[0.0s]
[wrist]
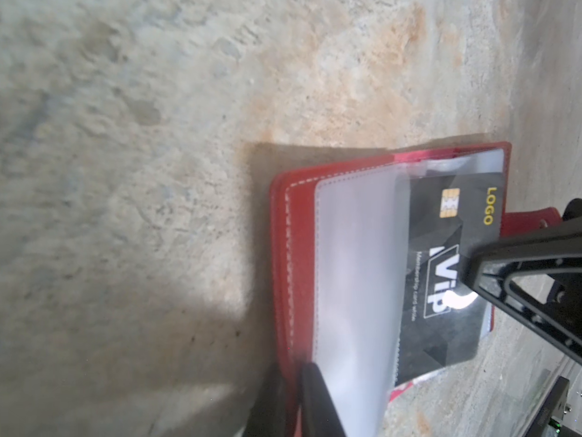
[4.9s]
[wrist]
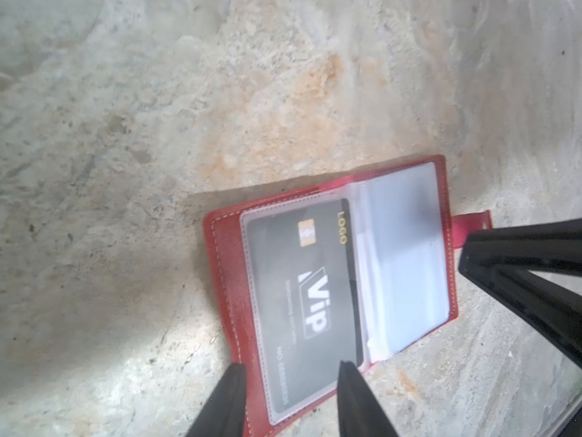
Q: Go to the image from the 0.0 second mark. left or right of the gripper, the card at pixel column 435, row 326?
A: I'm going with right.
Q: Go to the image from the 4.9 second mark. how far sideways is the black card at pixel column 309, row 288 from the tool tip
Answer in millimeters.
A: Around 10 millimetres right.
